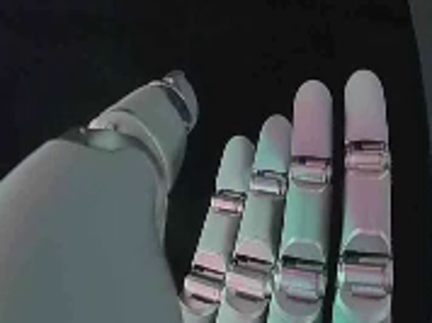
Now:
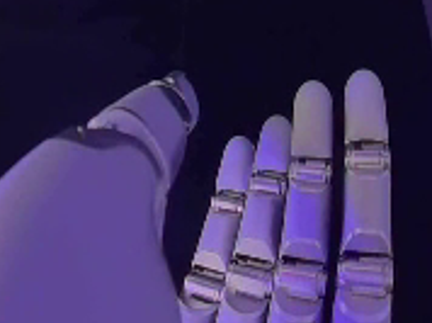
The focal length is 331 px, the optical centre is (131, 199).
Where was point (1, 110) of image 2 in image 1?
[2, 118]
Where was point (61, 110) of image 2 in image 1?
[62, 124]
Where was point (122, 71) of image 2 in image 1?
[124, 91]
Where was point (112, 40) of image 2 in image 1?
[116, 59]
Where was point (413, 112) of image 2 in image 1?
[406, 150]
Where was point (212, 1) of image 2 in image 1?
[215, 28]
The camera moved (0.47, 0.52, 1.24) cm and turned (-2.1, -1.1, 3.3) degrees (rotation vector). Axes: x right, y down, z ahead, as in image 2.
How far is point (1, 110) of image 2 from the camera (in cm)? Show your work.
Match in image 1: (2, 118)
Lens distortion: too large to triangulate
Depth by eye ≈ 80.5 cm
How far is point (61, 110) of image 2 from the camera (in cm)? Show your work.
Match in image 1: (62, 124)
Lens distortion: too large to triangulate
Depth by eye ≈ 73.9 cm
